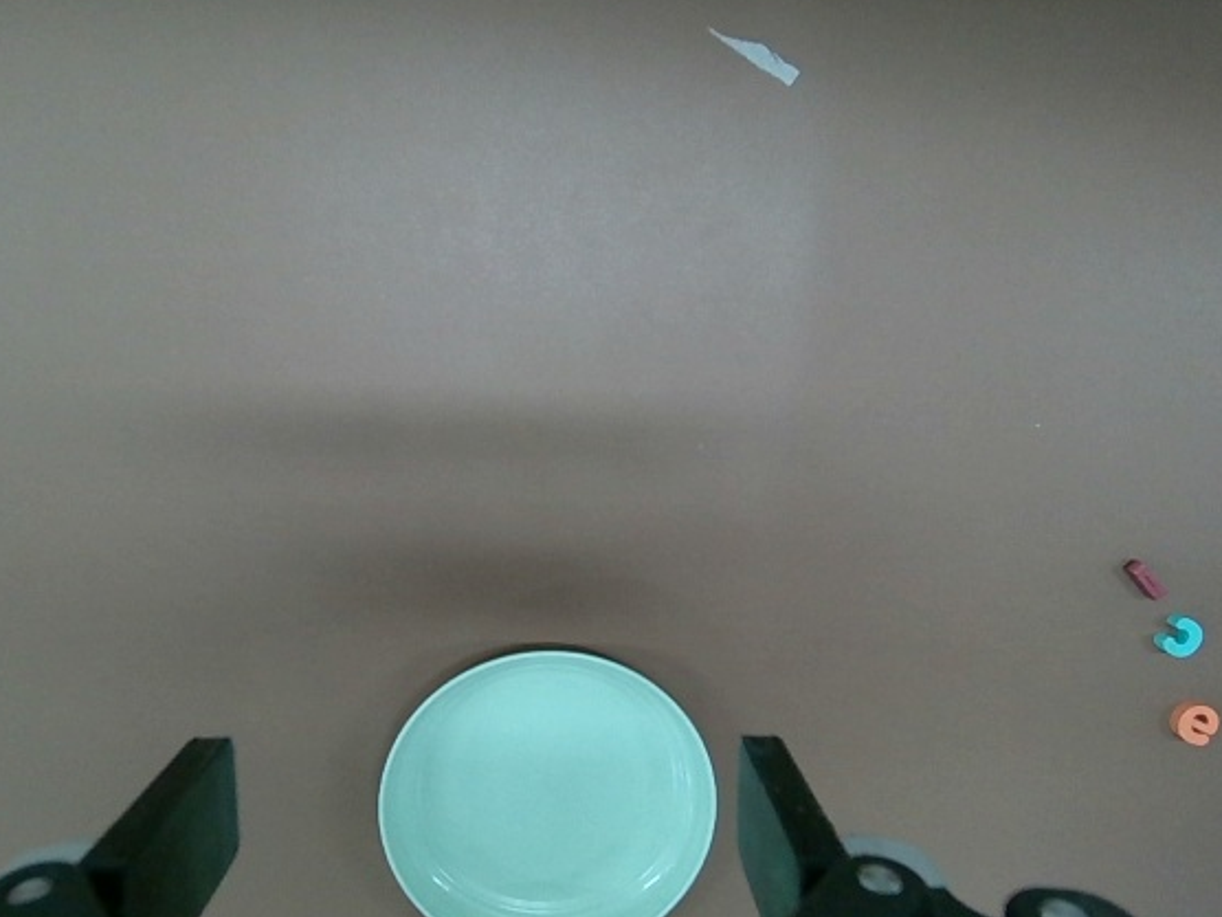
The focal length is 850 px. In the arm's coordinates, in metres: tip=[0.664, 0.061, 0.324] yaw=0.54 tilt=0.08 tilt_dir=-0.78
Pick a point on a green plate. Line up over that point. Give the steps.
Green plate: at (548, 788)
Where the gripper would land: (513, 445)
Offset right in the image ≈ 0.016 m
Offset up in the image ≈ -0.210 m
Image right, in the arm's axes = (cos(yaw), sin(yaw)) = (cos(0.54), sin(0.54)) = (0.858, 0.514)
Image up, in the arm's axes = (-sin(yaw), cos(yaw)) = (-0.514, 0.858)
Move = offset right × image right + offset up × image up = 0.016 × (0.858, 0.514) + (-0.210) × (-0.514, 0.858) = (0.122, -0.172) m
Goal = tip + move = (0.664, 0.061) + (0.122, -0.172) = (0.786, -0.111) m
Distance to move = √(0.122² + (-0.172)²) = 0.211 m
Lined up to begin with (within 0.02 m)? 0.211 ≥ 0.02, so no
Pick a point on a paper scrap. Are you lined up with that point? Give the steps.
Paper scrap: at (748, 49)
Where the gripper would land: (513, 445)
Offset right in the image ≈ 0.135 m
Offset up in the image ≈ 0.217 m
Image right, in the arm's axes = (cos(yaw), sin(yaw)) = (cos(0.54), sin(0.54)) = (0.858, 0.514)
Image up, in the arm's axes = (-sin(yaw), cos(yaw)) = (-0.514, 0.858)
Move = offset right × image right + offset up × image up = 0.135 × (0.858, 0.514) + 0.217 × (-0.514, 0.858) = (0.004, 0.256) m
Goal = tip + move = (0.664, 0.061) + (0.004, 0.256) = (0.668, 0.317) m
Distance to move = √(0.004² + 0.256²) = 0.256 m
Lined up (within 0.02 m)? 0.256 ≥ 0.02, so no
